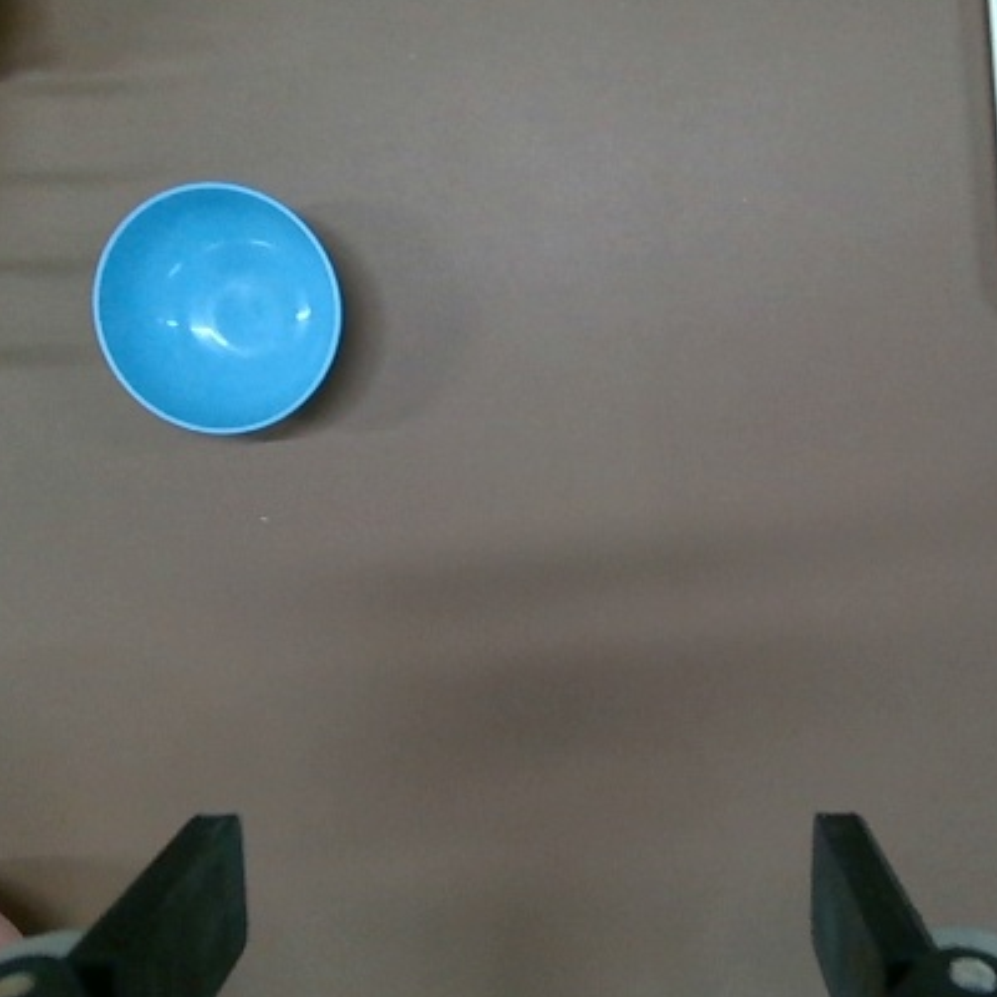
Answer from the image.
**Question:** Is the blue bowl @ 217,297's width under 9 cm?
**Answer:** Nope.

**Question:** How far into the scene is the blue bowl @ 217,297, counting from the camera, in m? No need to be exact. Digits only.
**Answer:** 0.56

